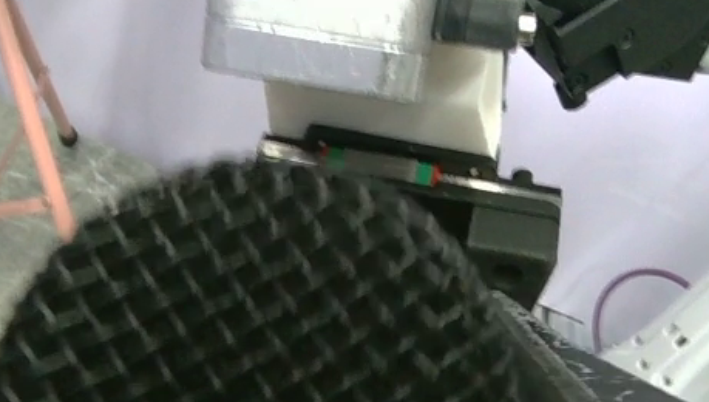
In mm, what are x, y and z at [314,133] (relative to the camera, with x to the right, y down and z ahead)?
(-10, -17, 169)

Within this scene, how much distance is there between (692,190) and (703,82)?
111mm

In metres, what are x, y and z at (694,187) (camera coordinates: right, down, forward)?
(0.338, -0.013, 0.662)

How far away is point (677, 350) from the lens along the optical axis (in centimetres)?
41.5

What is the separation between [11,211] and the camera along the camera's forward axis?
486 mm

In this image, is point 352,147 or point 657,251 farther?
point 657,251

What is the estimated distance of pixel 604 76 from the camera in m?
0.230

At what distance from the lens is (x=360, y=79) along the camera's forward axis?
4.71 inches

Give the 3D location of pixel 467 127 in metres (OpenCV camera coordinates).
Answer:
(0.027, -0.017, 0.160)

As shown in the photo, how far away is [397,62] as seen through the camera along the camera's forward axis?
11.8 centimetres

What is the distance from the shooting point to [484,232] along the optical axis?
0.154 metres

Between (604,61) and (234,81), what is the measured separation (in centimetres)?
55.8

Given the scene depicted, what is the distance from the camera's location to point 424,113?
6.29 inches

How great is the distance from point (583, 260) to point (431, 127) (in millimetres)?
620

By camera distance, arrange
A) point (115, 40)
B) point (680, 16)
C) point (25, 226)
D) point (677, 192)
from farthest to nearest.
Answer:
point (115, 40) > point (677, 192) > point (25, 226) > point (680, 16)

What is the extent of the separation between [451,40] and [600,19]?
0.111 m

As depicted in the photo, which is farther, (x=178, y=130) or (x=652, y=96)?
(x=178, y=130)

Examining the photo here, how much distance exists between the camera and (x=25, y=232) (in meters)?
0.615

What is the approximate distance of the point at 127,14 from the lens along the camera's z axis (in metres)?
0.731

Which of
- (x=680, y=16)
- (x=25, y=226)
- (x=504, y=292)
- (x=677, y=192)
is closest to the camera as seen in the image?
(x=504, y=292)
